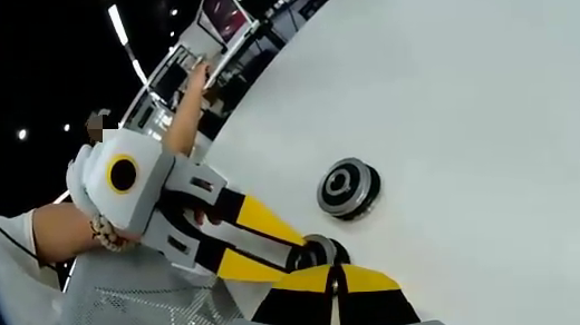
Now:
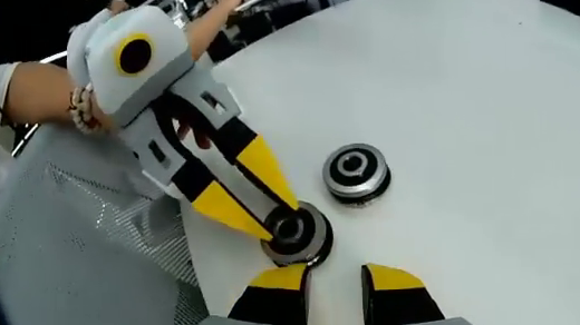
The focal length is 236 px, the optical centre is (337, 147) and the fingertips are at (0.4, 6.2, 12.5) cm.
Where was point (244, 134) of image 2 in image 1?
[236, 199]
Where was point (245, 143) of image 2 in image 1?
[239, 206]
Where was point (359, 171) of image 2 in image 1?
[346, 186]
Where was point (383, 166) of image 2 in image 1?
[366, 171]
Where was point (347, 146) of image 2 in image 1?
[331, 168]
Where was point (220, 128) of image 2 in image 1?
[215, 203]
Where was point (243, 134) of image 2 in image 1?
[236, 199]
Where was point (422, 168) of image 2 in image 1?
[405, 156]
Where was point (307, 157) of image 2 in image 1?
[304, 193]
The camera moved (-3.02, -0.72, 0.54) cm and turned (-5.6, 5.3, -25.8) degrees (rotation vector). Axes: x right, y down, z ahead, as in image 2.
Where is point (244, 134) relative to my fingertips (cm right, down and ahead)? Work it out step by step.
Match in image 1: (236, 199)
Lens distortion: too large to triangulate
Depth ≈ 13.3 cm
Right of the camera ≈ -5.5 cm
Down from the camera ≈ -0.8 cm
Offset = (right, down, depth) − fingertips = (-5.5, -0.8, 13.3) − (0.4, 6.2, 12.5) = (-5.9, -7.0, 0.8) cm
Between the fingers? no
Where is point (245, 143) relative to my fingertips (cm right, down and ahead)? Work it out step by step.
Match in image 1: (239, 206)
Lens distortion: too large to triangulate
Depth ≈ 13.1 cm
Right of the camera ≈ -5.3 cm
Down from the camera ≈ -0.3 cm
Offset = (right, down, depth) − fingertips = (-5.3, -0.3, 13.1) − (0.4, 6.2, 12.5) = (-5.7, -6.5, 0.6) cm
Between the fingers? no
